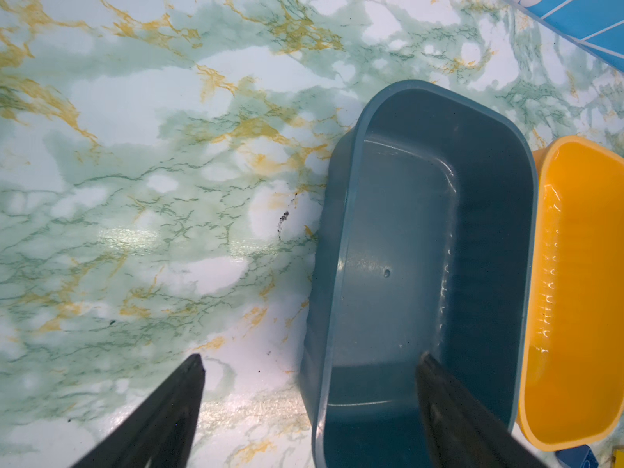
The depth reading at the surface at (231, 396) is 7.6 inches.
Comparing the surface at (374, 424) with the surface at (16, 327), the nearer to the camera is the surface at (16, 327).
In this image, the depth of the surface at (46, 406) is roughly 6.1 inches.
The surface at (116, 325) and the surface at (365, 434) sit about 7.5 inches from each other.
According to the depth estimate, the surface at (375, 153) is 8.7 inches from the camera.
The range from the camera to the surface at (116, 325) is 6.5 inches.
